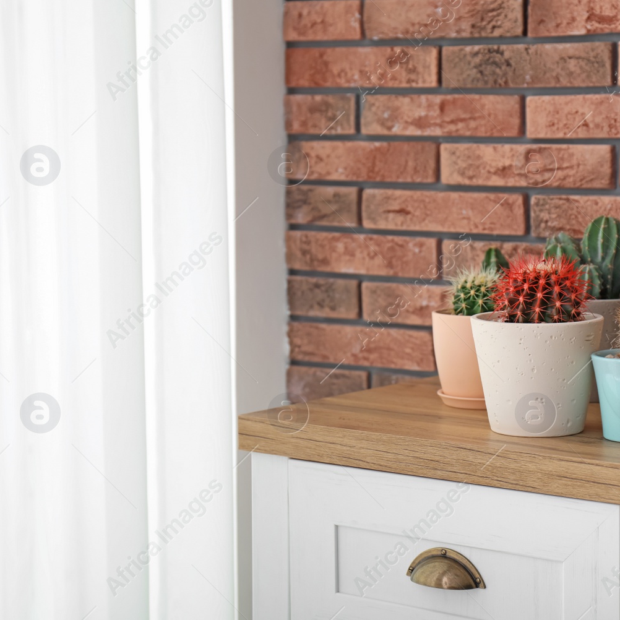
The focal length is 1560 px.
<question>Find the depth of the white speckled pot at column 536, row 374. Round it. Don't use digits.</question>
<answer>One hundred forty-three centimetres.</answer>
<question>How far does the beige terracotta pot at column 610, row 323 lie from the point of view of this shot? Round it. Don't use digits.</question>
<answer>One hundred fifty-five centimetres.</answer>
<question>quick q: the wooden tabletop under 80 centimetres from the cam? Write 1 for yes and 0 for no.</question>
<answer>0</answer>
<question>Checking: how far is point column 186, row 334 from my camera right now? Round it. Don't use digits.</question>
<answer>One hundred seventy-seven centimetres.</answer>
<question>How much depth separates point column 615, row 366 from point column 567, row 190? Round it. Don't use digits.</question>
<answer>Thirty-six centimetres.</answer>
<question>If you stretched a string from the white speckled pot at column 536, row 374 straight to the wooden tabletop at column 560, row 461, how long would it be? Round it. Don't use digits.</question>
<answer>Eleven centimetres.</answer>
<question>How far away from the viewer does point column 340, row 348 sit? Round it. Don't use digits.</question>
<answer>One hundred ninety-four centimetres.</answer>
